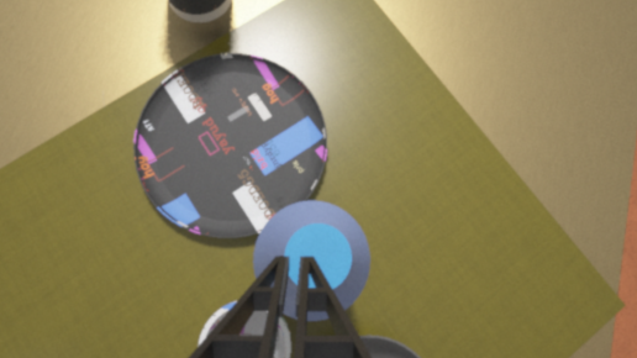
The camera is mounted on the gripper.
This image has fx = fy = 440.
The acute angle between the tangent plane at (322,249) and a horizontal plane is 0°.
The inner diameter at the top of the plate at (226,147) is 7.0in.
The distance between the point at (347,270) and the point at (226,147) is 10.3in.
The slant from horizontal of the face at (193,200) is 0°.
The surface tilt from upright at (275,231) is 26°.
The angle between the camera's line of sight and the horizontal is 79°.
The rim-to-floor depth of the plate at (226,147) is 0.4in.
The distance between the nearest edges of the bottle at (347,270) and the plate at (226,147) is 0.2in.
